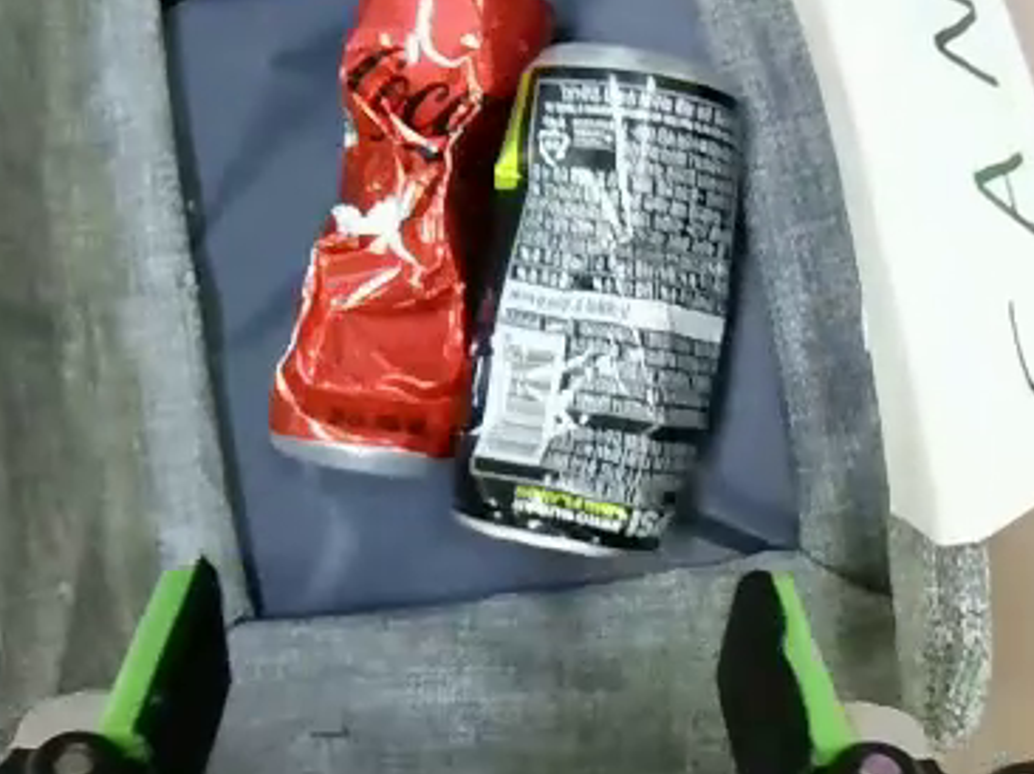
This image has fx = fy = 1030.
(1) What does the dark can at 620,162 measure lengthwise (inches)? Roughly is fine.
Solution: 4 in
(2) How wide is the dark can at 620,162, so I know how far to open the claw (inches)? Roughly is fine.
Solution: 2 in
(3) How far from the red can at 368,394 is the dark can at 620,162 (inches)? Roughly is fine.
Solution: 3 in
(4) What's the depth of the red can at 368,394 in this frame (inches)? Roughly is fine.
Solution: 9 in
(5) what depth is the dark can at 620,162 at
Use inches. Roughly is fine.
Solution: 9 in
